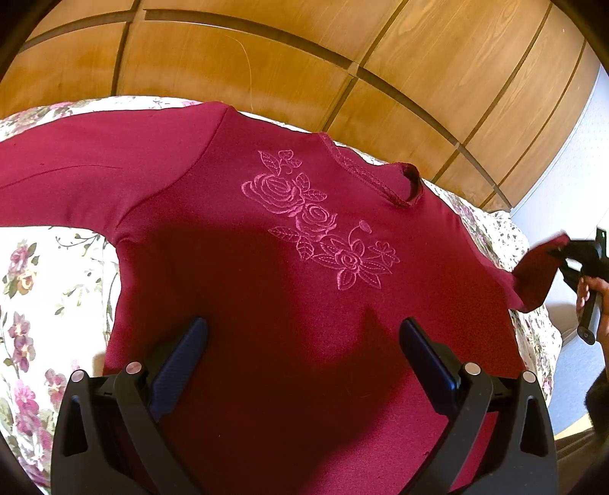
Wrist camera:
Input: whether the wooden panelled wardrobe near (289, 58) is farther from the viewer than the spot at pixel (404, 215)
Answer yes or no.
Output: yes
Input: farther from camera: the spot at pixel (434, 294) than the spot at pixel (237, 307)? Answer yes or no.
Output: yes
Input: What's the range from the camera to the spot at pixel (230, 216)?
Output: about 13.7 centimetres
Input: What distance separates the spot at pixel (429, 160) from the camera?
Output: about 50.3 centimetres
